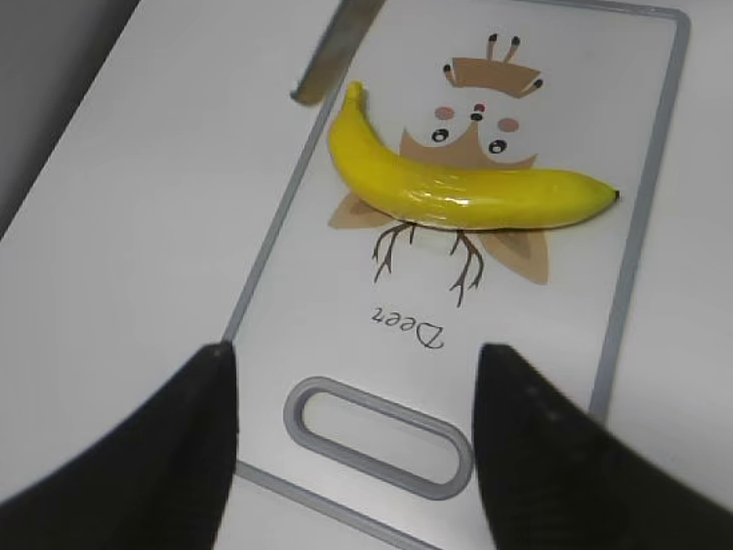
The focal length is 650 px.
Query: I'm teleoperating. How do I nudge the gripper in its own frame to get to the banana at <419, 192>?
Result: 43 mm to the right, 50 mm down, 269 mm forward
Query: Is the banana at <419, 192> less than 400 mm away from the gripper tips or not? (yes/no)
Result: Yes
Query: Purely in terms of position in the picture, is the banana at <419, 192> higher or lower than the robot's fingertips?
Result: Higher
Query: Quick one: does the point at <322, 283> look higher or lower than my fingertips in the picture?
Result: Higher
